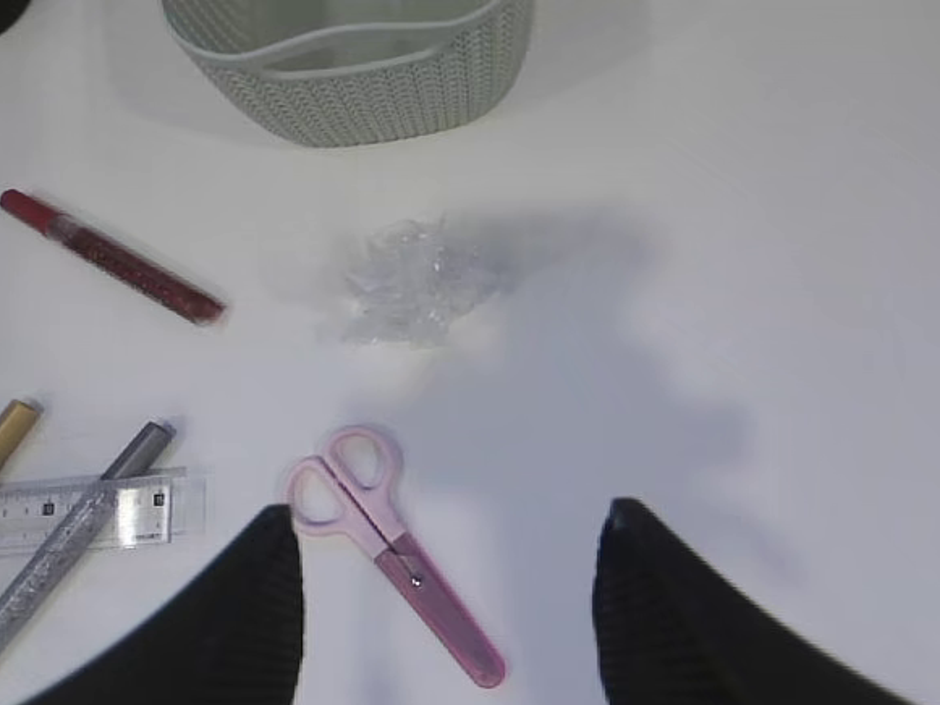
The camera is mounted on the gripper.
sideways alignment to the pink scissors near column 397, row 555 (centimeters) = left by 1.7
the crumpled plastic sheet near column 408, row 283 sideways distance from gripper (centimeters) = left by 1.2
left/right shift for the basket near column 353, row 73 (centimeters) = left by 3.1
fingers to the pink scissors near column 397, row 555 forward along the tool axis (centimeters) = 17.0
wrist cam up-down from the tool axis to the pink scissors near column 397, row 555 (centimeters) = down by 14.0
